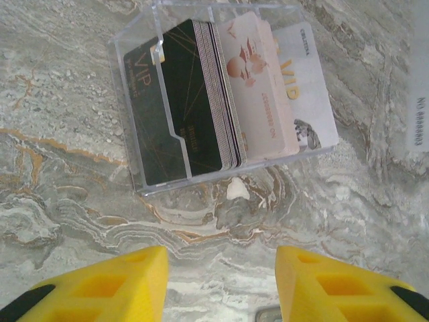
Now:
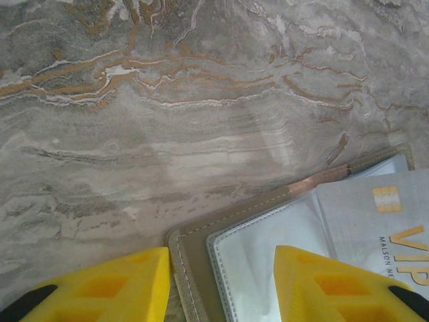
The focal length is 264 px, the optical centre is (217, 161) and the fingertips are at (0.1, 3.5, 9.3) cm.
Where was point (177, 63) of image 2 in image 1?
[278, 229]
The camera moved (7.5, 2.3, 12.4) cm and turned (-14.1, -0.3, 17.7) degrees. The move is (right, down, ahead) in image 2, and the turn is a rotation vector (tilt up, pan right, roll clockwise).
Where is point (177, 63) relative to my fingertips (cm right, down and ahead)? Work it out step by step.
In image 1: (278, 229)
Lens distortion: small
Corrected for the turn = (278, 229) rotated by (14.1, 0.3, -17.7) degrees = (286, 142)
Disparity in x = 286 - 177 = 109 px
Pixels from centre = 286 - 217 = 69 px
Depth = (focal length × move right - pixels from centre × move ahead) / disparity = (264 × 7.5 - 69 × 12.4) / 109 = (1980 - 855.6) / 109 = 1124.4 / 109 = 10.3 cm
Right of the camera = (x - centre x) × depth / focal length = (177 - 217) × 10.3 / 264 = -1.6 cm
Down from the camera = (y - centre y) × depth / focal length = (63 - 161) × 10.3 / 264 = -3.8 cm
Offset = (right, down, depth) - fingertips = (-1.6, -3.8, 10.3) - (0.1, 3.5, 9.3) = (-1.7, -7.3, 1.0) cm
Would the fingertips close on that exact spot? no
